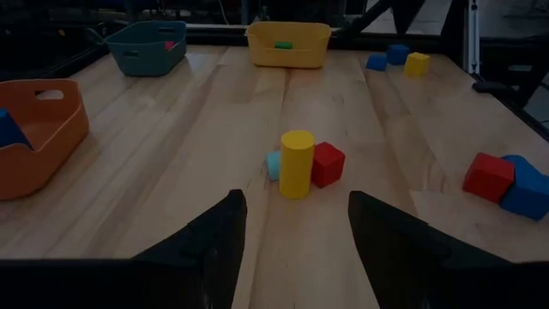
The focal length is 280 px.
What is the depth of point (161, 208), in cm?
25.2
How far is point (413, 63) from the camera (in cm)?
49.2
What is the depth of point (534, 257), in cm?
21.4
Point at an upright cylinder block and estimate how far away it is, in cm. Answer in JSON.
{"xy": [297, 163], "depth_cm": 23.4}
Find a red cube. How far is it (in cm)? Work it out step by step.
Position in the image: (327, 163)
Endpoints: (325, 185), (331, 144)
Apparent size = √((331 - 325)² + (185 - 144)²) = 41 px
Physical size ≈ 4.0 cm
Distance from the camera = focal length × physical size / apparent size = 280 × 4.0 / 41 = 27.3 cm
